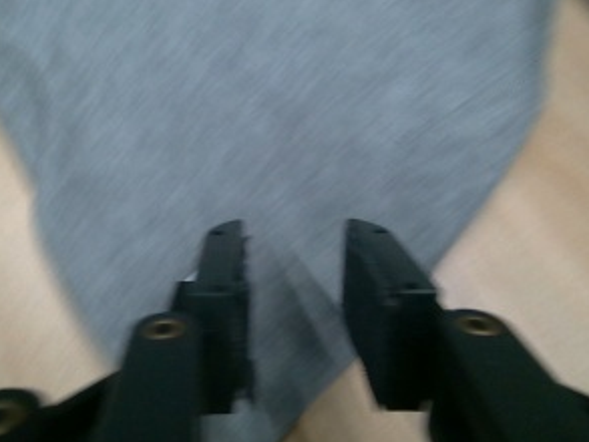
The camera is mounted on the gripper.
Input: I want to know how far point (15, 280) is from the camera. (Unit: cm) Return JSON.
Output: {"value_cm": 15}
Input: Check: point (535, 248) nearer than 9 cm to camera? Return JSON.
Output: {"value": false}
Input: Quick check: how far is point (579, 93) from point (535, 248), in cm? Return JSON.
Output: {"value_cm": 7}
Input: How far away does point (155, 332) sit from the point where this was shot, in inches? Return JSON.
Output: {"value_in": 3}
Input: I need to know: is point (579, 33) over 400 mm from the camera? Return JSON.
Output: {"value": false}
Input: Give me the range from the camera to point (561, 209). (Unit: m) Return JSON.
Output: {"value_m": 0.16}
